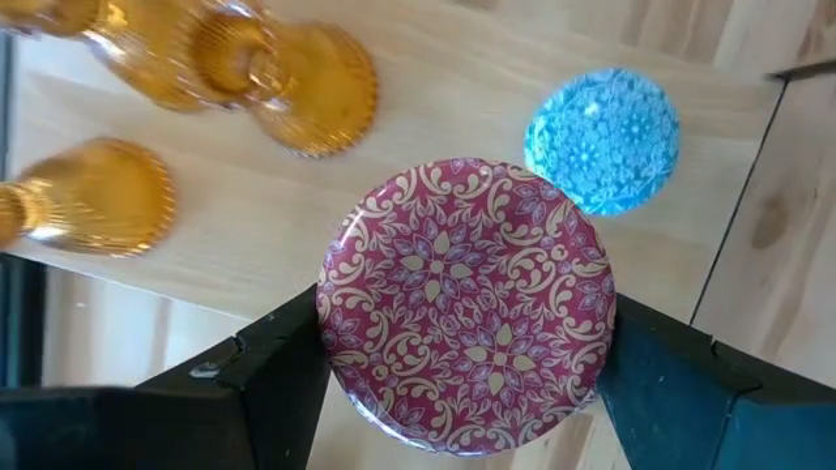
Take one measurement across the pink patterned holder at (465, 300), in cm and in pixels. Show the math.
True size ≈ 5.6 cm
Opposite edges: (327, 351), (608, 262)
Apparent size = √((608 - 327)² + (351 - 262)²) = 295 px
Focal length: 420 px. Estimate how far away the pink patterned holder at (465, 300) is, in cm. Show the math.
Distance = focal length · true size / apparent size = 420 · 5.6 / 295 = 8.0 cm
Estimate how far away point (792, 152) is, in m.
0.24
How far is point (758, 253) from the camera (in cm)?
25.6
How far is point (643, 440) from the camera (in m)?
0.08
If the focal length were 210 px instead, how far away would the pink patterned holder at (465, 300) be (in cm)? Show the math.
Distance = focal length · true size / apparent size = 210 · 5.6 / 295 = 4.0 cm
